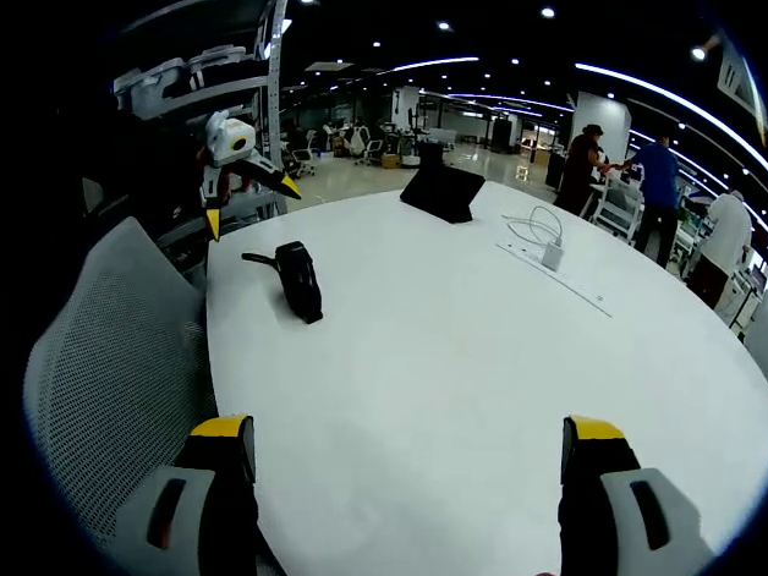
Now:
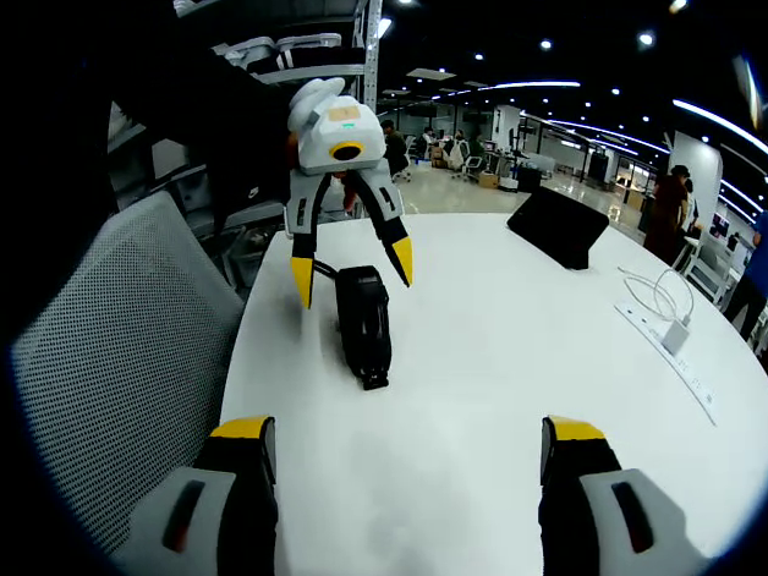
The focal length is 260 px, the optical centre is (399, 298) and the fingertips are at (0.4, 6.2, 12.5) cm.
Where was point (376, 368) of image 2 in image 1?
[312, 306]
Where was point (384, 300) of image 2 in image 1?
[309, 260]
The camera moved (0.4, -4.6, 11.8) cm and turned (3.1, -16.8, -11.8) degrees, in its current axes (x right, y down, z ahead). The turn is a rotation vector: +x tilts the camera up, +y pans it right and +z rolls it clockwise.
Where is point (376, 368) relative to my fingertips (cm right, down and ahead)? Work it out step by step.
Match in image 1: (312, 306)
Lens distortion: small
Corrected for the turn = (312, 306) rotated by (-3.1, 16.8, 11.8) degrees = (390, 310)
Shift in y = 310 - 368 = -58 px
Pixels from centre = 310 - 298 = 12 px
Depth = (focal length * move down - pixels from centre * move ahead) / shift = (260 * (-4.6) - 12 * 11.8) / (-58) = (-1196 - 141.6) / (-58) = -1337.6 / (-58) = 23.1 cm
Right of the camera: about -2.1 cm
Down from the camera: about 6.4 cm
From the fingertips = (right, down, depth) - fingertips = (-2.1, 6.4, 23.1) - (0.4, 6.2, 12.5) = (-2.5, 0.2, 10.6) cm
Between the fingers? no
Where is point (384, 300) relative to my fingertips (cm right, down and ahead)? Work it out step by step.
Match in image 1: (309, 260)
Lens distortion: too large to triangulate
Estimated depth: about 22.8 cm
Right of the camera = (x - centre x) * depth / focal length = (384 - 399) * 22.8 / 260 = -1.3 cm
Down from the camera = (y - centre y) * depth / focal length = (300 - 298) * 22.8 / 260 = 0.2 cm
From the fingertips = (right, down, depth) - fingertips = (-1.3, 0.2, 22.8) - (0.4, 6.2, 12.5) = (-1.7, -6.0, 10.3) cm
Between the fingers? no
